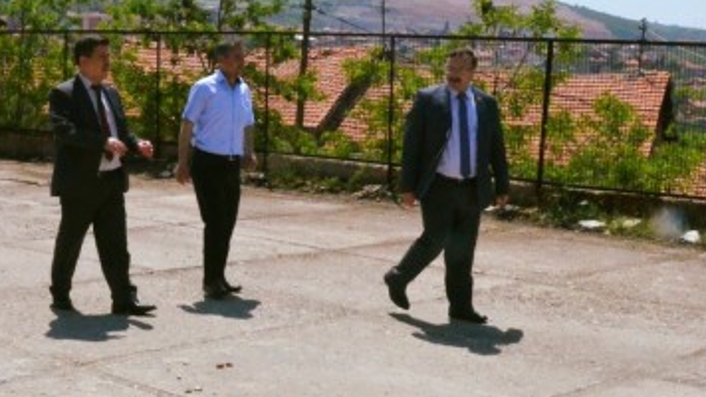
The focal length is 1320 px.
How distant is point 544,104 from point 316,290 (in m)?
5.40

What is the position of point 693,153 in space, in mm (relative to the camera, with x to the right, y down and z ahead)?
(3405, -443, 13391)

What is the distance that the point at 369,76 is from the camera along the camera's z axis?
52.5ft

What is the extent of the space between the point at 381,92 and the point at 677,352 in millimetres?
8137

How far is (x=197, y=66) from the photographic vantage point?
18.1 m

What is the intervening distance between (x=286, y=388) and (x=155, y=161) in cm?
1131

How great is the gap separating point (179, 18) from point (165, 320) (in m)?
12.0

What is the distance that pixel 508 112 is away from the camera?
1471 centimetres

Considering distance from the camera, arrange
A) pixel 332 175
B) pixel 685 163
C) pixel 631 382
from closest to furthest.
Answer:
1. pixel 631 382
2. pixel 685 163
3. pixel 332 175

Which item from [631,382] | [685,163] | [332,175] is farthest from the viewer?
[332,175]

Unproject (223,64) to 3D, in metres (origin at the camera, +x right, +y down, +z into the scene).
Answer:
(-0.90, -0.93, 9.17)

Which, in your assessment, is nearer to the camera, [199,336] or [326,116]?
[199,336]

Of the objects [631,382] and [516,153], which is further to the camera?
[516,153]

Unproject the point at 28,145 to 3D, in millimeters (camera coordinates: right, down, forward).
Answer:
(-4828, -785, 19460)

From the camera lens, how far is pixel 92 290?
9.45 m

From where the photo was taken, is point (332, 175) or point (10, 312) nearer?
point (10, 312)

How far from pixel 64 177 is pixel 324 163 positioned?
321 inches

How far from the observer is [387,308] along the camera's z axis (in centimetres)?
924

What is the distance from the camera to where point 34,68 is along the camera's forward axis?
19.6 m

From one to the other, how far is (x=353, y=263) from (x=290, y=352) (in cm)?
338

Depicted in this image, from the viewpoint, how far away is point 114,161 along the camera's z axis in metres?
8.42

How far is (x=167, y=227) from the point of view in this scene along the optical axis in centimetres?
1285

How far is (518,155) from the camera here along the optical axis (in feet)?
47.8
